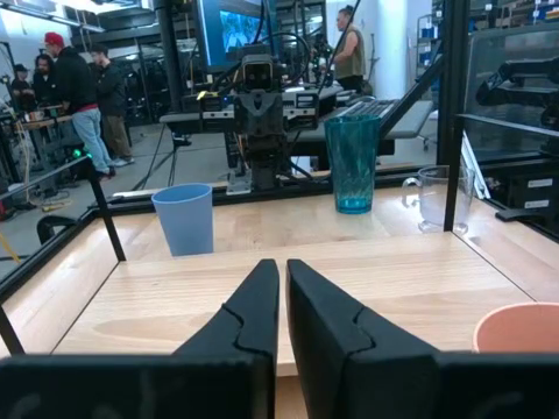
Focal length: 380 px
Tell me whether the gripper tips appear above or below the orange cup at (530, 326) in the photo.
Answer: Above
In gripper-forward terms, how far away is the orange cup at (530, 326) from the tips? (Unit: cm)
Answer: Roughly 5.9 centimetres
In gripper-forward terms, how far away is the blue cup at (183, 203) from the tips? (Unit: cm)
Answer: Roughly 35.1 centimetres
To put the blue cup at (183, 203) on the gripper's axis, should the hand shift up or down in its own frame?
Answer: Down
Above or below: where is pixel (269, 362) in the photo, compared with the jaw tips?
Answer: Below
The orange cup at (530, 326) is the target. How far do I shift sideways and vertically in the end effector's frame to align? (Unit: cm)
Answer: 13.0 centimetres right; 6.0 centimetres down
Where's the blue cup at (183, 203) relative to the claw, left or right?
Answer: Left
